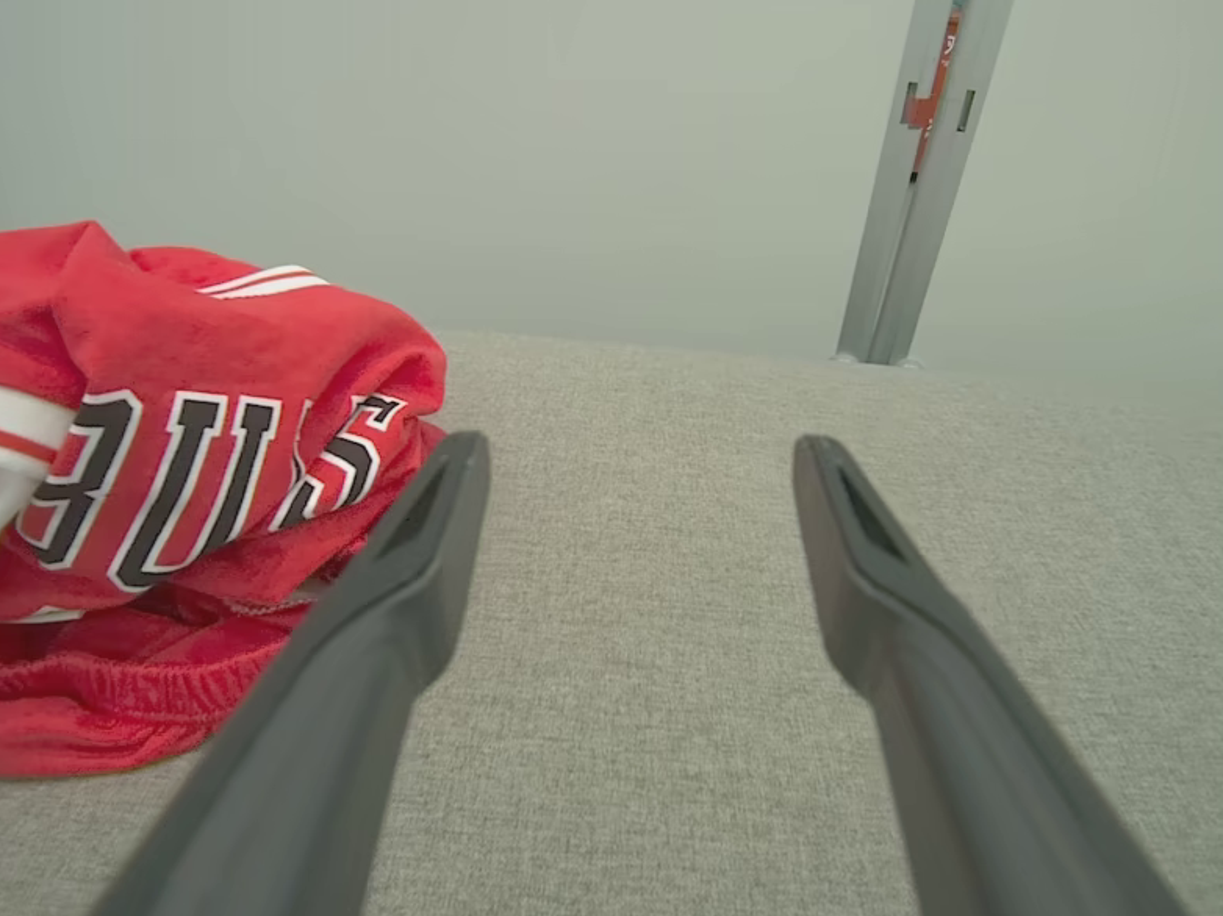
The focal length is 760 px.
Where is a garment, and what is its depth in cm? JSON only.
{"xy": [113, 432], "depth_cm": 17.8}
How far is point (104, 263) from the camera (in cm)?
18.4
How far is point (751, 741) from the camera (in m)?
0.225
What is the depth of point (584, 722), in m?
0.227
